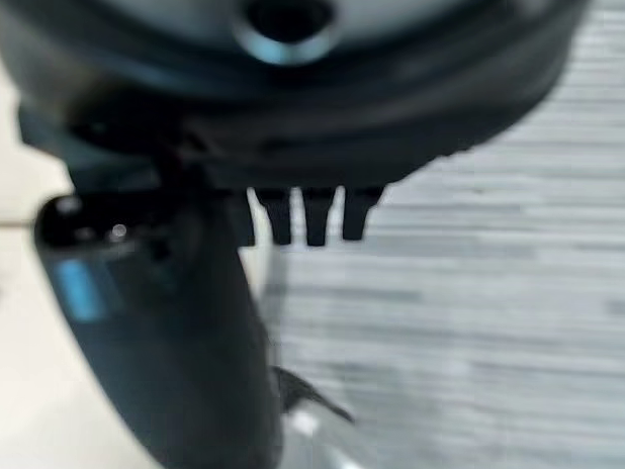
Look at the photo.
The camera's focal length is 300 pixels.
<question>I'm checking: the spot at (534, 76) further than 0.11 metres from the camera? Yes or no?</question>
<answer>No.</answer>
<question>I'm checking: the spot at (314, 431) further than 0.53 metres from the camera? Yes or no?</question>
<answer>No.</answer>
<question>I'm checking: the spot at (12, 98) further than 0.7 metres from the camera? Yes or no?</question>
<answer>No.</answer>
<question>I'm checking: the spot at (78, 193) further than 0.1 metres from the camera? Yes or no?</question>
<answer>No.</answer>
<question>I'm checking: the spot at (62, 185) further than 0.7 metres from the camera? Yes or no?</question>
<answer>No.</answer>
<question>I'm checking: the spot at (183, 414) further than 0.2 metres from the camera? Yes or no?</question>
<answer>No.</answer>
